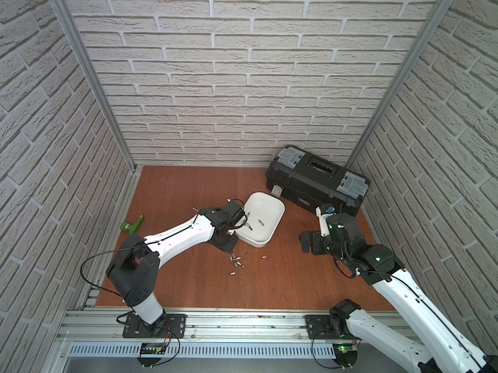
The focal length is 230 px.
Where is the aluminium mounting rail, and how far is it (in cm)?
(201, 326), 76.6 cm
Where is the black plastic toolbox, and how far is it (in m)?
(344, 191), 0.901 m
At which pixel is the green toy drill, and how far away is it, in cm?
(133, 229), 97.2 cm
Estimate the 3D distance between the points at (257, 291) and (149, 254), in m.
0.51
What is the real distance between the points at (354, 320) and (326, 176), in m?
0.54
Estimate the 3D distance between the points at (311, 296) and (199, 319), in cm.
41.1
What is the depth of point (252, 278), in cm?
86.1
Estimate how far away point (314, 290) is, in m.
0.83
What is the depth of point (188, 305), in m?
0.80
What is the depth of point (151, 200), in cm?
108.7
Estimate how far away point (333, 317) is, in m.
0.67
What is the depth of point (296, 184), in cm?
95.8
